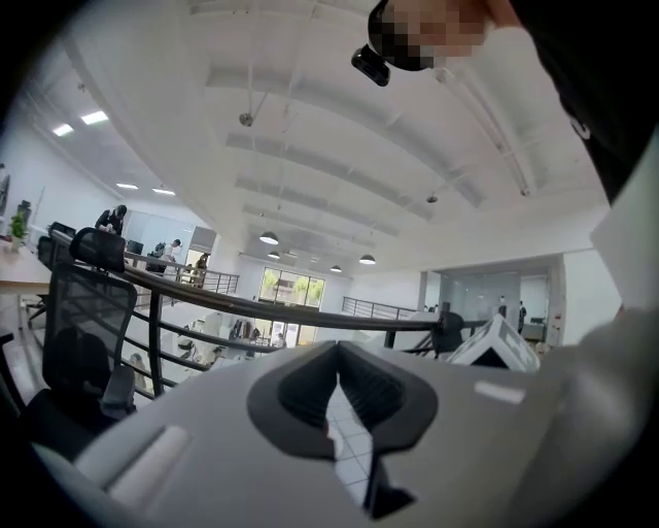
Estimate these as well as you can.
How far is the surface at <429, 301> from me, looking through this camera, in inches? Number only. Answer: 191.1
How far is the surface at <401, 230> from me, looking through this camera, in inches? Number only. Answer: 207.8
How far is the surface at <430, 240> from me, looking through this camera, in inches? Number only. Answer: 171.4
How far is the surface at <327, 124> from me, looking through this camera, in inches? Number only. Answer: 81.2
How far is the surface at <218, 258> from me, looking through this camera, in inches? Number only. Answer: 184.3
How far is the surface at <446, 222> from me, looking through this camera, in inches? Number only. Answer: 156.0
